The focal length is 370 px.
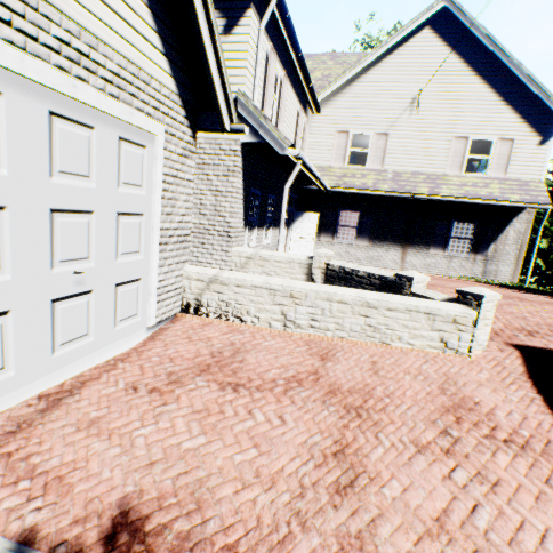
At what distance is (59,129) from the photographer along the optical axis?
11.6 ft

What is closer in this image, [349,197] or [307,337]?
[307,337]

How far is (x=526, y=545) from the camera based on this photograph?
2948mm

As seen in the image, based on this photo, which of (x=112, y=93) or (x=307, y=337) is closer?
(x=112, y=93)

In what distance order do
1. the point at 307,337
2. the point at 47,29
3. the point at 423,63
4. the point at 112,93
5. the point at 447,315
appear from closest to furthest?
the point at 47,29 → the point at 112,93 → the point at 447,315 → the point at 307,337 → the point at 423,63

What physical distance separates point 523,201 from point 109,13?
53.1ft

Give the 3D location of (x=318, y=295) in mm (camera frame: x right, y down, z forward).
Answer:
(671, 325, 6041)

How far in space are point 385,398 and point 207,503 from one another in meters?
2.54

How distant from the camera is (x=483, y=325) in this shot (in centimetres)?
569

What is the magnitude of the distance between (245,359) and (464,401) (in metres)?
2.88

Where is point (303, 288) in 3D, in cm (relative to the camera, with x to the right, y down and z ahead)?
(43, 21, 605)

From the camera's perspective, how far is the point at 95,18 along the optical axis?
148 inches

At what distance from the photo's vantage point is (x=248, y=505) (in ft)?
9.53

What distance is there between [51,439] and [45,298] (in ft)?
4.48

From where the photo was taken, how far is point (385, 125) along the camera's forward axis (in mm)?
17087

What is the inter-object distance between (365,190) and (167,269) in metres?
12.5

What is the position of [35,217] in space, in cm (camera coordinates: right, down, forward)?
(-229, -55, 338)

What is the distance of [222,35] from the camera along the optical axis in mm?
8288

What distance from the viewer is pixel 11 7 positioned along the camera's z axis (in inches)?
113

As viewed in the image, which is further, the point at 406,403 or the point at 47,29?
the point at 406,403

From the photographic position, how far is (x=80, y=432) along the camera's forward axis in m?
3.36

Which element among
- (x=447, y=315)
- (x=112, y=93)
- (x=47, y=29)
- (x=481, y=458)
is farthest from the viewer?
(x=447, y=315)

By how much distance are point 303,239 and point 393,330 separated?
11.3 metres
